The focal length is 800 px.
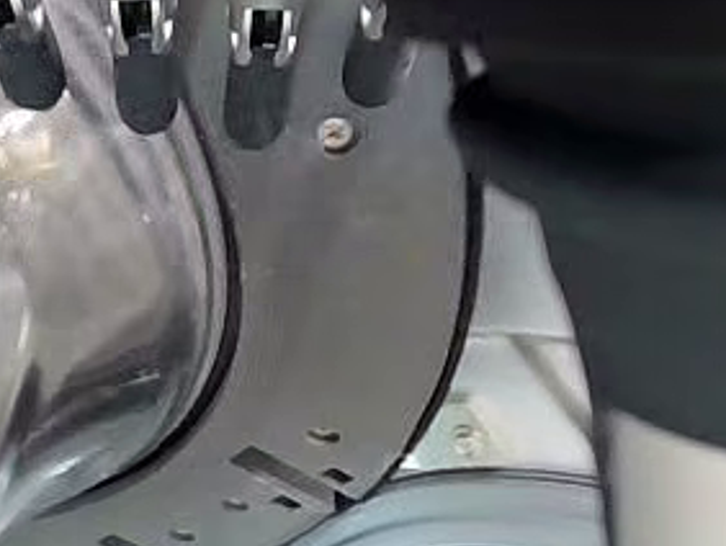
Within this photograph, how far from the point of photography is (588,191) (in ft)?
0.219

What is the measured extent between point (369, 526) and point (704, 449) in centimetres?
25.3

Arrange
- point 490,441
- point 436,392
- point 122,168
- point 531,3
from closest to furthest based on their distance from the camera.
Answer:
point 531,3
point 122,168
point 436,392
point 490,441

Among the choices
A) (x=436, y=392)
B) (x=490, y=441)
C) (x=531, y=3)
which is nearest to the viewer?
(x=531, y=3)

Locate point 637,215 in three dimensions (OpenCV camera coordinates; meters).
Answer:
(0.021, -0.005, 0.066)

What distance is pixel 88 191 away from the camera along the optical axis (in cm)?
19.5

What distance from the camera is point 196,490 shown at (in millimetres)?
286

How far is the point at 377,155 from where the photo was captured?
18.9 centimetres

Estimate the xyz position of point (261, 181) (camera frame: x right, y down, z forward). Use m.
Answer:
(-0.025, -0.023, 0.196)

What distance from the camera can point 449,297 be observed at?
21.5 cm

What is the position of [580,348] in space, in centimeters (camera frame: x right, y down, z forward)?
(2.0, 0.7, 8.3)

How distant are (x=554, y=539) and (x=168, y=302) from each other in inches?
5.95

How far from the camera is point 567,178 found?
0.067 meters

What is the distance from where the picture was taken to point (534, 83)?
66 millimetres

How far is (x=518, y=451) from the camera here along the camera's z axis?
27.6 centimetres

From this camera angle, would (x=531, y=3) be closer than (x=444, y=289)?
Yes

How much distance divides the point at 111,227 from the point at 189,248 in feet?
0.070

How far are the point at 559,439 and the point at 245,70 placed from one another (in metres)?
0.168

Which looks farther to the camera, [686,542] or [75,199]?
[75,199]

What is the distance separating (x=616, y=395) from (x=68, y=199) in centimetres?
15.5

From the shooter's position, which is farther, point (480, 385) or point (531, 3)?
point (480, 385)

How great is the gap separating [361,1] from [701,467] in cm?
10.6

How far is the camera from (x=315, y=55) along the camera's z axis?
169mm
